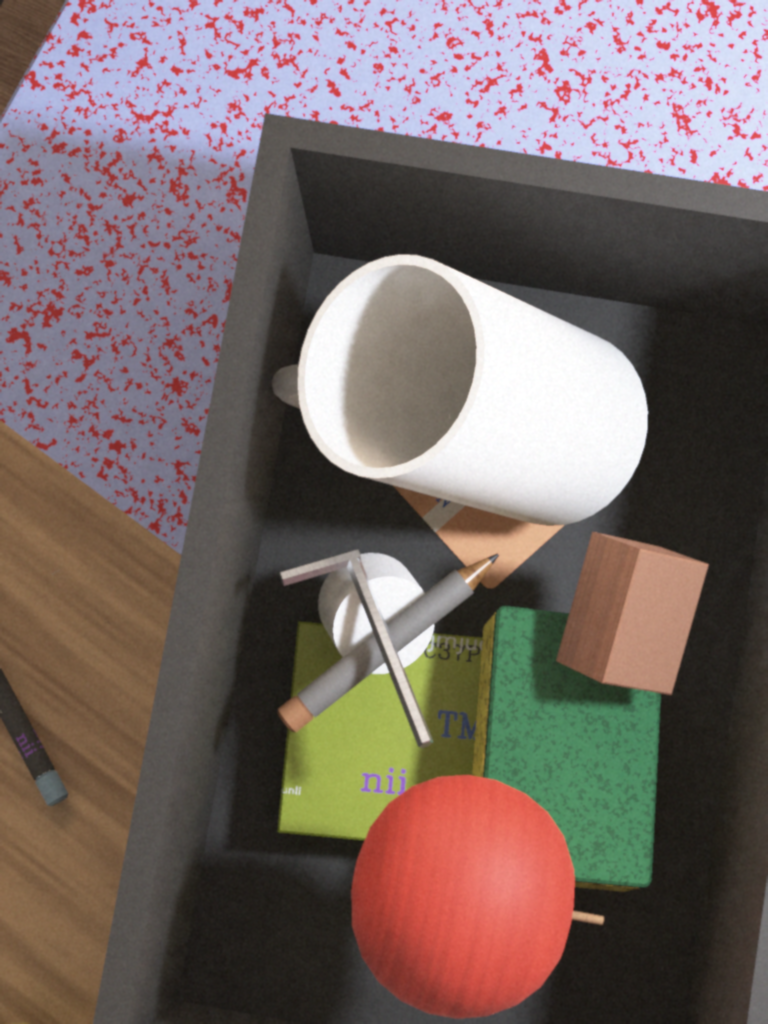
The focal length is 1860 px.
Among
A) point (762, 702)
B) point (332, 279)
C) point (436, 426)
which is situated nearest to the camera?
point (762, 702)

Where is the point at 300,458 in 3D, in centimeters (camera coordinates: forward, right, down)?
(69.3, -3.1, -2.0)

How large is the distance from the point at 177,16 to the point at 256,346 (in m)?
0.20

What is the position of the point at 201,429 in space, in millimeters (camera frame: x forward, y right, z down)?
(699, -69, -31)

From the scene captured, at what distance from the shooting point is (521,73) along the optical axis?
71.6 centimetres

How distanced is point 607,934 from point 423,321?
0.23 metres

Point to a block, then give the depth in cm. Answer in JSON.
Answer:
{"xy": [631, 614], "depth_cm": 58.4}

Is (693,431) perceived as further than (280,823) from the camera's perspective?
Yes

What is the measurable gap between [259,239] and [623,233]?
0.12m

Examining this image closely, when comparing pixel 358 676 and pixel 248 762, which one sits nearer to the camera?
pixel 358 676

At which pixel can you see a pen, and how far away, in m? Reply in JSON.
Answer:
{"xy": [370, 650], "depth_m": 0.616}

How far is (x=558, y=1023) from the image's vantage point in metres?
0.66

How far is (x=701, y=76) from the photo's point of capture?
71.4 centimetres

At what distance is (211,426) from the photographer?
22.68 inches

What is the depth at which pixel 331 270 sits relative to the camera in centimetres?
70.3

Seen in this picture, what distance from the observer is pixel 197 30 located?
72.3 centimetres

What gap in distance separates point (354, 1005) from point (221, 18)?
14.83 inches

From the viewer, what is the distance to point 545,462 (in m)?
0.60

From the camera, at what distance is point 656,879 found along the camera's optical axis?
667 millimetres
